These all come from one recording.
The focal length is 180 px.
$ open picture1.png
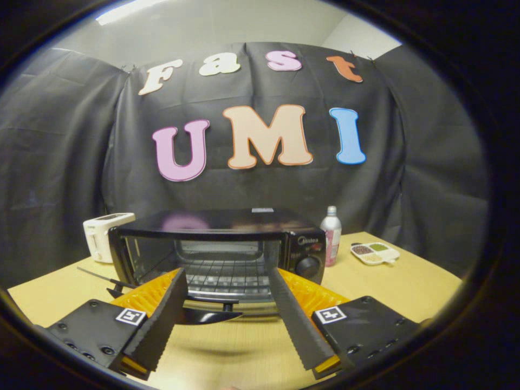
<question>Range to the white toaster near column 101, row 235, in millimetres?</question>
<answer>360</answer>
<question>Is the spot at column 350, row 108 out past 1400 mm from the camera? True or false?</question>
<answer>False.</answer>
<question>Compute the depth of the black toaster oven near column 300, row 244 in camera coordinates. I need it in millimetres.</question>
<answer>218</answer>
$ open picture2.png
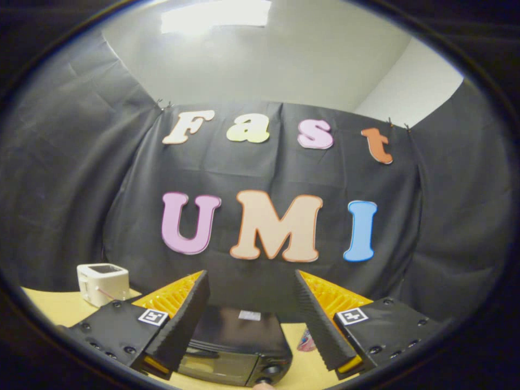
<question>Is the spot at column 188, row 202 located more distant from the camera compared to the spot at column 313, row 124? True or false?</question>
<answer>False.</answer>
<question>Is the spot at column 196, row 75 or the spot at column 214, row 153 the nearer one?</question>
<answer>spot at column 214, row 153</answer>
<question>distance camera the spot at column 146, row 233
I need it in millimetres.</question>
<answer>702</answer>
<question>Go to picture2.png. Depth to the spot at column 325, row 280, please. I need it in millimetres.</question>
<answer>601</answer>
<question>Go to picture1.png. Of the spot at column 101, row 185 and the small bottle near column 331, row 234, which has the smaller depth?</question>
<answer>small bottle near column 331, row 234</answer>
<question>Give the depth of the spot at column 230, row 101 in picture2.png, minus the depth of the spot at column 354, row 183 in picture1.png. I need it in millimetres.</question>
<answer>341</answer>
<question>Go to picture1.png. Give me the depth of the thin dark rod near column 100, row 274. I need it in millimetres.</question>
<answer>302</answer>
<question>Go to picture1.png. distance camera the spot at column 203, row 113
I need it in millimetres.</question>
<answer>698</answer>
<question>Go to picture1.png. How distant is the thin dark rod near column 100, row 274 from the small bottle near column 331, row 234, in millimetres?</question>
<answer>692</answer>
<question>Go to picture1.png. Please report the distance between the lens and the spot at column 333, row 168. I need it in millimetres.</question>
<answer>705</answer>
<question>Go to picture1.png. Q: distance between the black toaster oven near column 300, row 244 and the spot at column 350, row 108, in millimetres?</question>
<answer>817</answer>
